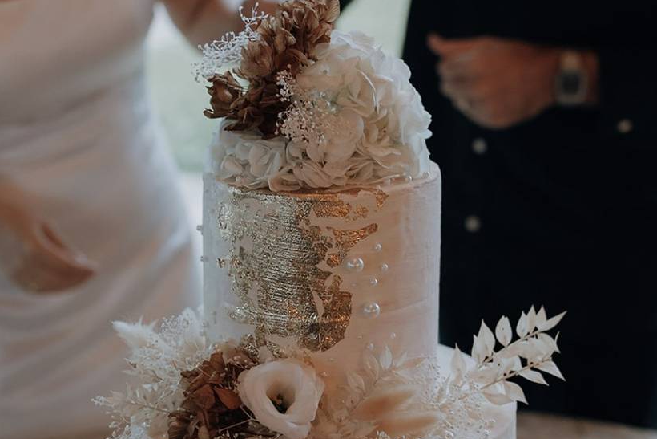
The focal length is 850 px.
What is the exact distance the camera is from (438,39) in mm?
1474

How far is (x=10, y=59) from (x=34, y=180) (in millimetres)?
240

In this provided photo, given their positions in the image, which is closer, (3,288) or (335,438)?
(335,438)

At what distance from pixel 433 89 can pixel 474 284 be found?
41 centimetres

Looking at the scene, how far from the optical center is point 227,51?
741 millimetres

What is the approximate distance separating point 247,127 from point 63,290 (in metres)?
0.80

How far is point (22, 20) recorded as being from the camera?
60.3 inches

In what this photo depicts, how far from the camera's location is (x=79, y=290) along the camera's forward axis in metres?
1.71

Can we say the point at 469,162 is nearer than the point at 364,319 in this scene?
No

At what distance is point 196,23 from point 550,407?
1047mm

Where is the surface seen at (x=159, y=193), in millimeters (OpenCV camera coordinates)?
(-350, -53, 1759)

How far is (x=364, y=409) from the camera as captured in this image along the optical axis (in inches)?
28.9

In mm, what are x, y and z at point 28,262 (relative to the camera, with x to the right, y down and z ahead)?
(-498, 70, 1407)

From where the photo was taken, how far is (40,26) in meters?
1.54

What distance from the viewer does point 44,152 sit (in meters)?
1.63

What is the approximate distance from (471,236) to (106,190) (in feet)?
2.41

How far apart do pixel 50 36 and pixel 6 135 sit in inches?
8.1

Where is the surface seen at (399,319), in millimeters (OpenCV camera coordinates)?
(66, 93, 783)

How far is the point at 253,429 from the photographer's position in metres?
0.72

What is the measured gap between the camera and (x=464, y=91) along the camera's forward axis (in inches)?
58.2

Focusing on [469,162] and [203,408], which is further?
[469,162]
